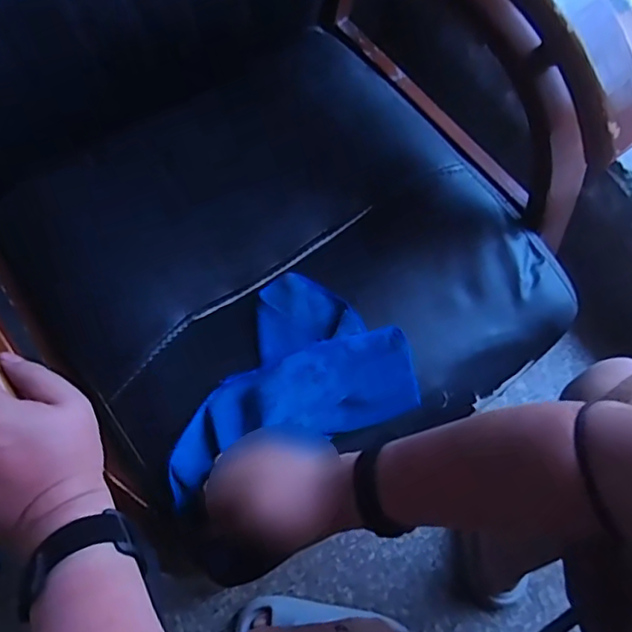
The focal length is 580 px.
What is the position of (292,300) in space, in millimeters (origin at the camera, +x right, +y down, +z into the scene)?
(-25, -16, 620)

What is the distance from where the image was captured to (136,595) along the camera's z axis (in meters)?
0.307

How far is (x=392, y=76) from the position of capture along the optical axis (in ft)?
2.444

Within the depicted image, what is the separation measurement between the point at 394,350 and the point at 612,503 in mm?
312

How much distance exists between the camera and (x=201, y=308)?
2.023 feet

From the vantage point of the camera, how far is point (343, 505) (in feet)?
1.569

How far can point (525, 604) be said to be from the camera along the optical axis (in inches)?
36.63

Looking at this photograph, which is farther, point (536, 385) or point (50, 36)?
point (536, 385)

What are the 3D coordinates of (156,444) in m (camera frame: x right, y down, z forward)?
(-0.155, 0.125, 0.567)

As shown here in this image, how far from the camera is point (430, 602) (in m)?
0.931

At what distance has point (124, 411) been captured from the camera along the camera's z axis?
1.864 feet

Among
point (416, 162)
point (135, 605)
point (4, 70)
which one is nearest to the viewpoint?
point (135, 605)

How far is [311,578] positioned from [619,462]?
741 mm

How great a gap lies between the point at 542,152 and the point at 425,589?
2.294 feet

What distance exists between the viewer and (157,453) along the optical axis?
22.18 inches

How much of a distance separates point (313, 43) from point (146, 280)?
1.171ft

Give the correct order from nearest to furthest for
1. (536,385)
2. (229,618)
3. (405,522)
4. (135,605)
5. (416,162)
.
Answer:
(135,605)
(405,522)
(416,162)
(229,618)
(536,385)

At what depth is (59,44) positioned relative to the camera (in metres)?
0.553

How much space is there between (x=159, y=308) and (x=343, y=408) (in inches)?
8.93

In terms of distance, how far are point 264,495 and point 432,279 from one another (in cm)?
29.1

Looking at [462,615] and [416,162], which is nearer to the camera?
[416,162]

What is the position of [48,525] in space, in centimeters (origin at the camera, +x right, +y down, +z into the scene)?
(-15.6, 12.3, 34.2)

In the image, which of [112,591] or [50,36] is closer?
[112,591]
